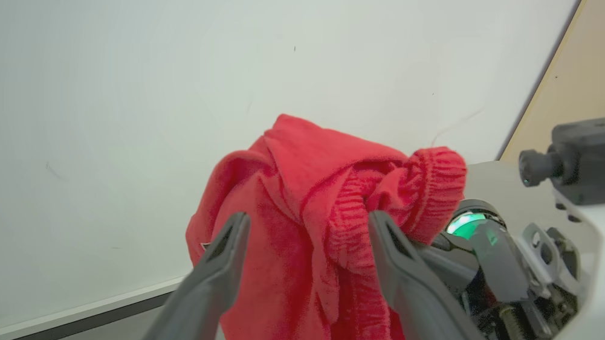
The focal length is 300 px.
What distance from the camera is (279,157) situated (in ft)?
0.46

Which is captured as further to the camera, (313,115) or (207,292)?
(313,115)

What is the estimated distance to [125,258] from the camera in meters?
0.58

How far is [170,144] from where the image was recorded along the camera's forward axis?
54.2cm

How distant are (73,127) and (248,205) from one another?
0.44 meters

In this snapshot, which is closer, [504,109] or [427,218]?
[427,218]

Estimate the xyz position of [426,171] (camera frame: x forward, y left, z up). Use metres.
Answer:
(0.130, -0.055, -0.001)

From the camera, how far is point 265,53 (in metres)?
0.58

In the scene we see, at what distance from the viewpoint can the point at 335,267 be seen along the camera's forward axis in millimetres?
128

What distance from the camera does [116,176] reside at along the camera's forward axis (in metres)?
0.51

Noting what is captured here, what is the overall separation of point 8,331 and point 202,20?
654mm

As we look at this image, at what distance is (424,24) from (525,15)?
2.040ft

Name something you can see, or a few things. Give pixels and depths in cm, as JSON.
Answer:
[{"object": "garment", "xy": [302, 207], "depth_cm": 12.6}]

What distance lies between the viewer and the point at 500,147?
5.243 ft

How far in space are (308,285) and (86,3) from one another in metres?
0.48

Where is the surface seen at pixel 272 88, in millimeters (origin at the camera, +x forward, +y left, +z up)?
(625, 62, 167)

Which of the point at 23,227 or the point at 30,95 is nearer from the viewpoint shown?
the point at 30,95

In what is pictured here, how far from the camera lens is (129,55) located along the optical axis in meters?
0.45
